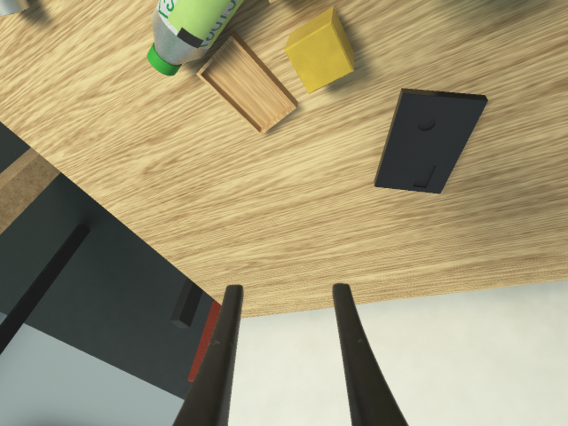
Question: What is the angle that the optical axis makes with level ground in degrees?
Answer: 43°.

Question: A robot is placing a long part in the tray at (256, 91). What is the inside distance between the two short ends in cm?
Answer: 8.7 centimeters.

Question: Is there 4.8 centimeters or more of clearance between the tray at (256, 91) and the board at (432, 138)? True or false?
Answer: True.

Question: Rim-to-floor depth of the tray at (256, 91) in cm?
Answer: 1.0 centimeters.

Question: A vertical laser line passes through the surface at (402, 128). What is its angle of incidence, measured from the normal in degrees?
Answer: 0°.

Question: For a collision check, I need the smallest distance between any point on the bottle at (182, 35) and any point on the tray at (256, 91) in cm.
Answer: 0.8 centimeters.

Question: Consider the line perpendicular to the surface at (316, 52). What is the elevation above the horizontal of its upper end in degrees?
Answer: 90°.

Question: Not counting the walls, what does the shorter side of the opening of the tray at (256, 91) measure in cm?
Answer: 5.1 centimeters.

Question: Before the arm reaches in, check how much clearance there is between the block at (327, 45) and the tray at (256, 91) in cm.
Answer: 3.1 centimeters.

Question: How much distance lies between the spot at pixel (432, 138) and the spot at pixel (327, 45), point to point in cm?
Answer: 16.3 centimeters.

